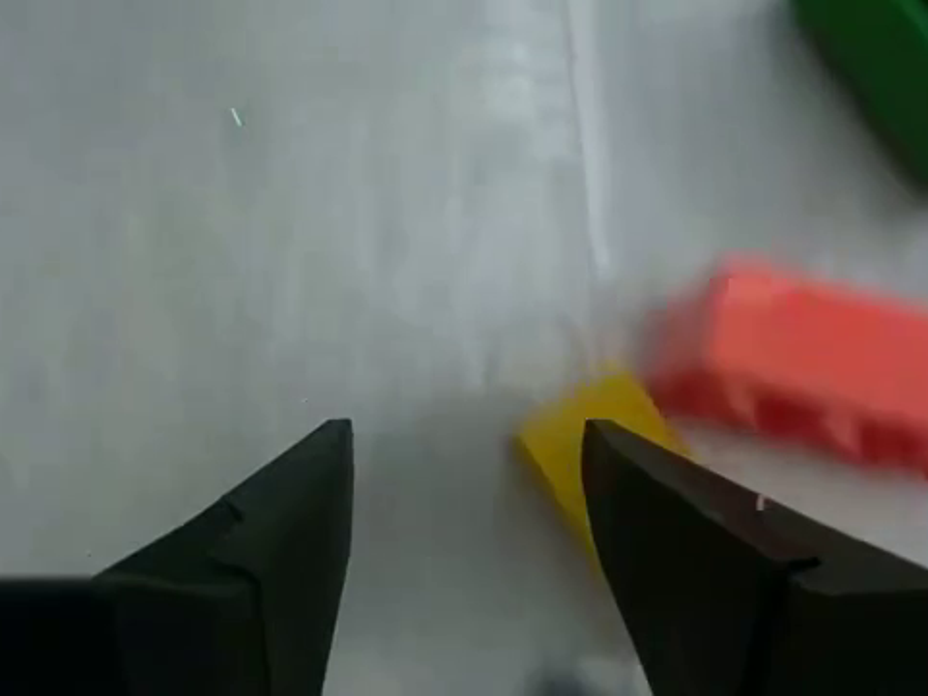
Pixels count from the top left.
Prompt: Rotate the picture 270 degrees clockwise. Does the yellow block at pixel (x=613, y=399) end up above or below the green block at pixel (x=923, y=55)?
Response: below

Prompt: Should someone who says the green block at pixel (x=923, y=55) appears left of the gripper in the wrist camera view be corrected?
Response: yes

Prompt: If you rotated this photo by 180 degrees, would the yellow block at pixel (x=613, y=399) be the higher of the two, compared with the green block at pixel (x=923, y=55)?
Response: yes

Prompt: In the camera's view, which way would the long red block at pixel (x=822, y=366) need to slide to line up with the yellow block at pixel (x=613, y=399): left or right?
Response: left

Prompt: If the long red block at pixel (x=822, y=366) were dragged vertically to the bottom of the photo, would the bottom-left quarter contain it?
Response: no

